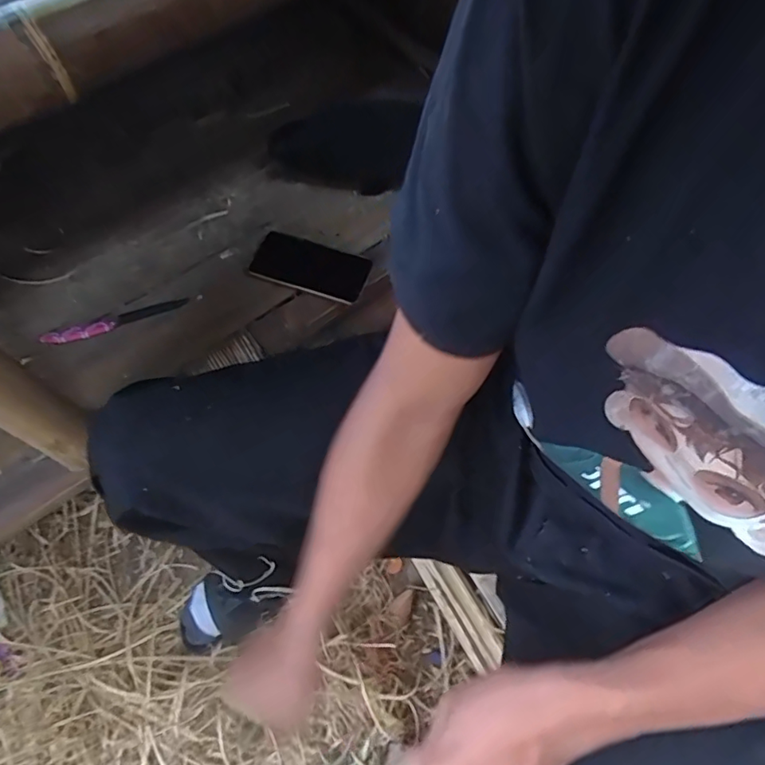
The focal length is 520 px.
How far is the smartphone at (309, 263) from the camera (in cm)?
74.0
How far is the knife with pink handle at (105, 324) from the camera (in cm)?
71.1
